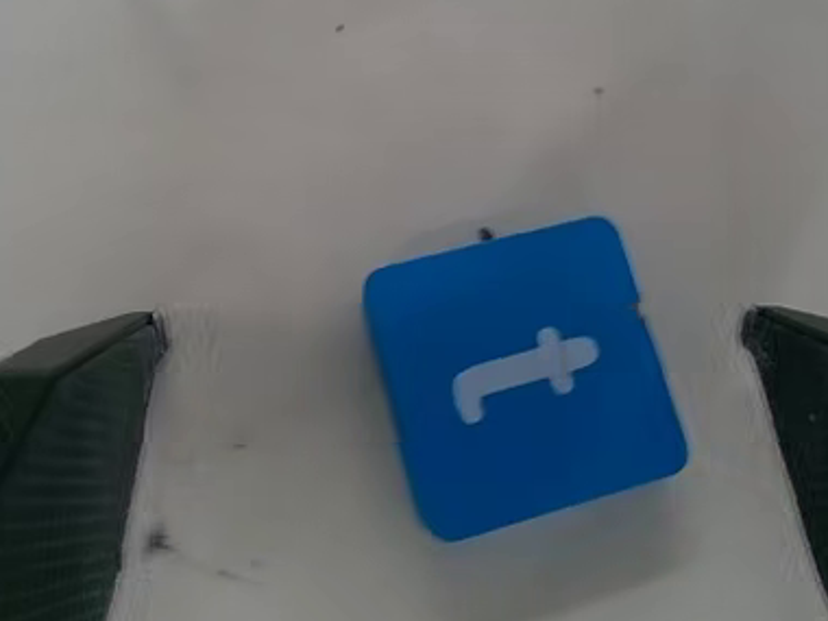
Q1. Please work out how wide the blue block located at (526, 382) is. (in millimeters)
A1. about 31 mm

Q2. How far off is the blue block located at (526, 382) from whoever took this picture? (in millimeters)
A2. about 98 mm

